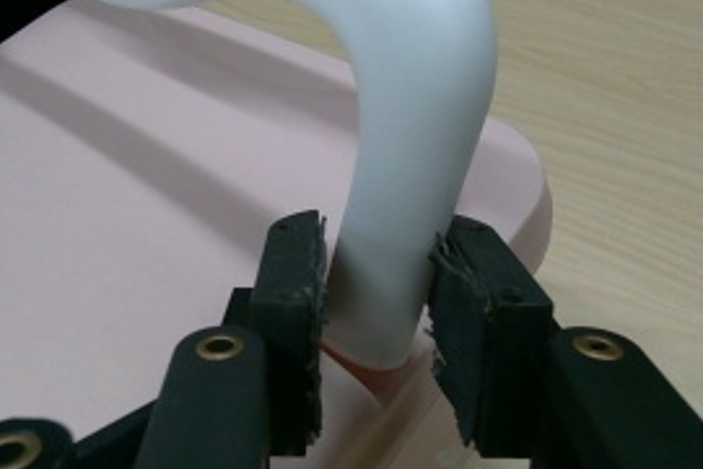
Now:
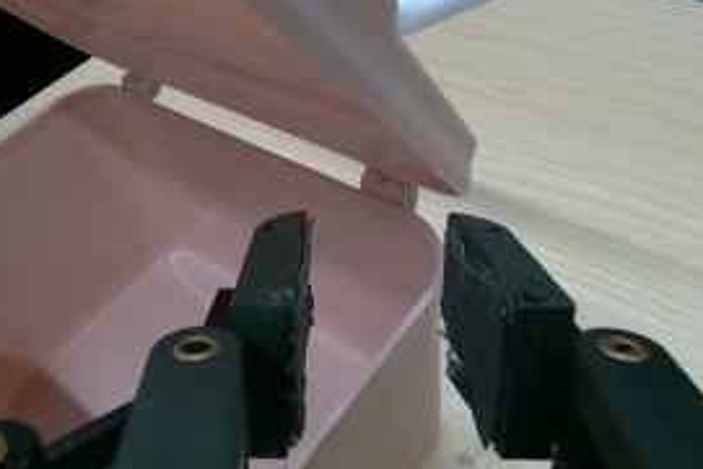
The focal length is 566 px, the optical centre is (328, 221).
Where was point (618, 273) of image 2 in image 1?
[662, 245]
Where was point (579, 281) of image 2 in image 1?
[621, 252]
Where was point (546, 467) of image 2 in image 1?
hidden
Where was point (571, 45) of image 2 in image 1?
[614, 8]
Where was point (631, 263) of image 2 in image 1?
[676, 235]
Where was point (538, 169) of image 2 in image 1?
[577, 135]
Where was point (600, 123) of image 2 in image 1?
[644, 89]
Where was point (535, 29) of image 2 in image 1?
out of view
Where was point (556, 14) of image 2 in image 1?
out of view
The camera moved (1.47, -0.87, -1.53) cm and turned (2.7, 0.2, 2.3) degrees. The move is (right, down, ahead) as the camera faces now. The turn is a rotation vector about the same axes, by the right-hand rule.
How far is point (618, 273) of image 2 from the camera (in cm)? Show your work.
Same point in image 1: (662, 245)
Lens distortion: small
Corrected for the turn = (662, 245) rotated by (-2.7, -0.2, -2.3) degrees = (661, 258)
Disparity in x = 661 - 618 = 43 px
Pixels from centre = 661 - 328 = 333 px
Depth = (focal length * move right - pixels from centre * move ahead) / disparity = (566 * 1.47 - 333 * (-1.53)) / 43 = (832.02 - (-509.49)) / 43 = 1341.51 / 43 = 31.2 cm
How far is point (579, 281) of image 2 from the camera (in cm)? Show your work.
Same point in image 1: (621, 252)
Lens distortion: small
Corrected for the turn = (621, 252) rotated by (-2.7, -0.2, -2.3) degrees = (621, 267)
Disparity in x = 621 - 579 = 42 px
Pixels from centre = 621 - 328 = 293 px
Depth = (focal length * move right - pixels from centre * move ahead) / disparity = (566 * 1.47 - 293 * (-1.53)) / 42 = (832.02 - (-448.29)) / 42 = 1280.31 / 42 = 30.5 cm
